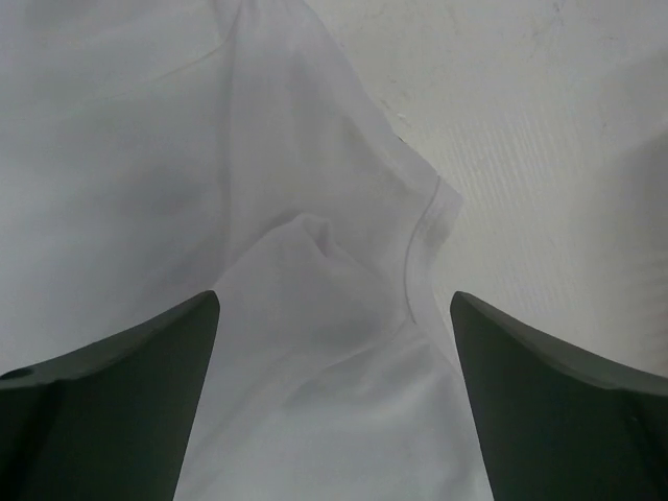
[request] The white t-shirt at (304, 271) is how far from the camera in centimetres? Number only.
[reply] 20.1
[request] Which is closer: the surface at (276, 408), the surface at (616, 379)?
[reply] surface at (616, 379)
